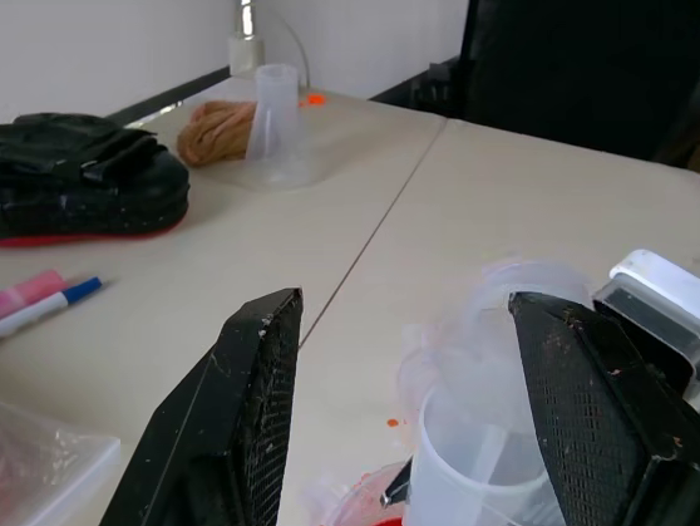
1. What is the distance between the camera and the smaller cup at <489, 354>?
It's 118 millimetres away.
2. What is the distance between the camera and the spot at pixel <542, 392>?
It's 89 millimetres away.
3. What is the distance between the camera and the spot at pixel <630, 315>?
It's 161 millimetres away.
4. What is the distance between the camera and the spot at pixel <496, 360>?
It's 118 millimetres away.
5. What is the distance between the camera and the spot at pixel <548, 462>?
It's 84 millimetres away.
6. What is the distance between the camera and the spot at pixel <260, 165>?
It's 577 millimetres away.
